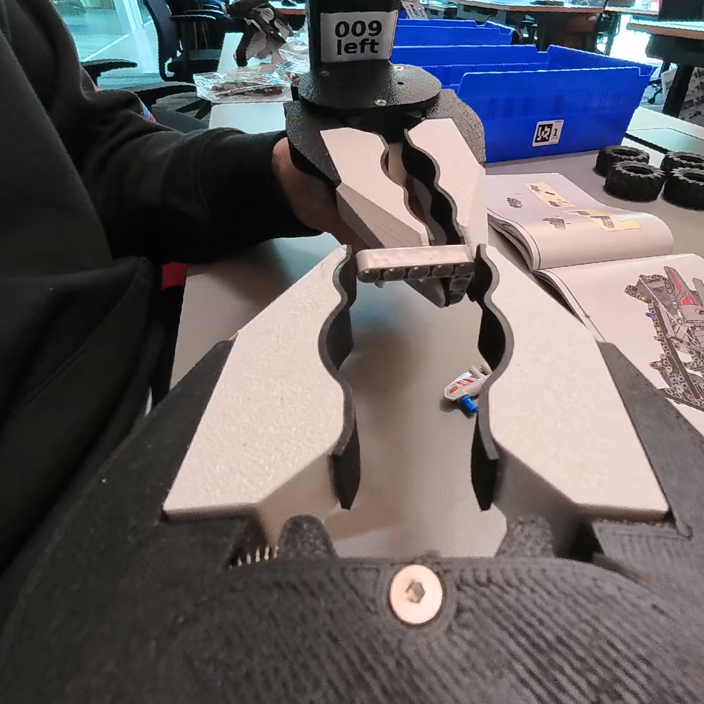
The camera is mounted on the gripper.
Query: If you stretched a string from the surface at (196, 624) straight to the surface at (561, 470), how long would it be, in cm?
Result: 5.1
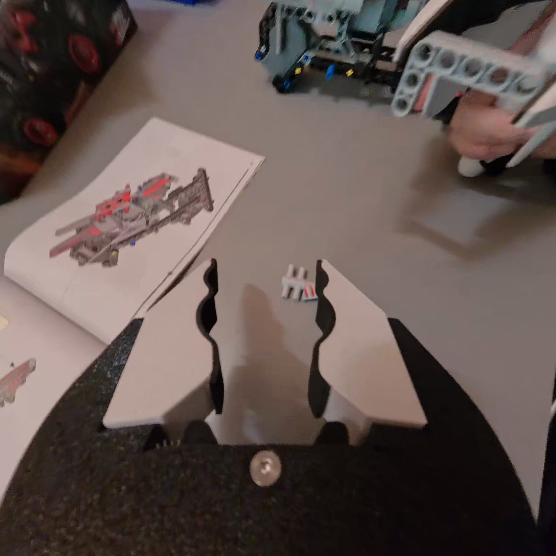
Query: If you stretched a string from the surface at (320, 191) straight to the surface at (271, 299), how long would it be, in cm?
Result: 10.1
